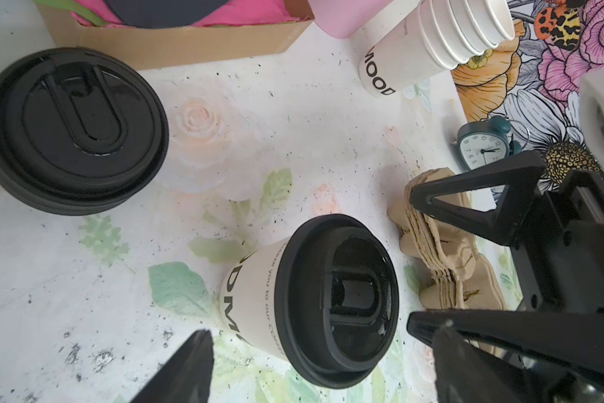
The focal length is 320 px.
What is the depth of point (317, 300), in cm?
16.3
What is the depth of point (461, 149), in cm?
56.7
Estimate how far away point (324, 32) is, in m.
0.41
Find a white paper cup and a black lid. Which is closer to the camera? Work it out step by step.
White paper cup: at (401, 61), depth: about 39.5 cm
Black lid: at (75, 126), depth: about 16.6 cm
Depths: 16.6 < 39.5
Closer to the camera: black lid
